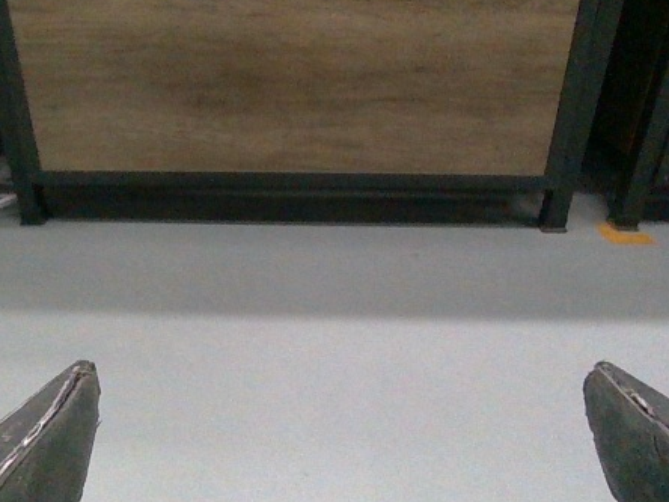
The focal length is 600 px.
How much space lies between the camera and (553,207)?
3.861 feet

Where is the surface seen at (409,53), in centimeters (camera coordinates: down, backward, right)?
(-32.4, -99.2, 12.1)

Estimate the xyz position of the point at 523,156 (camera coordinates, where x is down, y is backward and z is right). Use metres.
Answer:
(-0.171, -1.108, 0.339)

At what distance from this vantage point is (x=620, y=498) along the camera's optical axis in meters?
0.09

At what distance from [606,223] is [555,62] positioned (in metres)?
0.38

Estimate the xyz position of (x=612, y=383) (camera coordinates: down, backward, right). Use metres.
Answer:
(0.020, -0.095, 0.043)

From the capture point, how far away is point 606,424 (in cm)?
9.7

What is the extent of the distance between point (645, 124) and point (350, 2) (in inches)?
23.56

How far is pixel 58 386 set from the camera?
0.09 m

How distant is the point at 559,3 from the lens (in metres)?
0.97

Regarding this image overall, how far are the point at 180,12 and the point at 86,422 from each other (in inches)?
38.01

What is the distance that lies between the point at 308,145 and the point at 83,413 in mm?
1006

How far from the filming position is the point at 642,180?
46.79 inches

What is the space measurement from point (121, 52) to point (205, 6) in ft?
0.53

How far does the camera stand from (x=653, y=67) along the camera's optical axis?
1.10 meters

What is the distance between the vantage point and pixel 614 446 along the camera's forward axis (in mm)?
95

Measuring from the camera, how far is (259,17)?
95.1cm
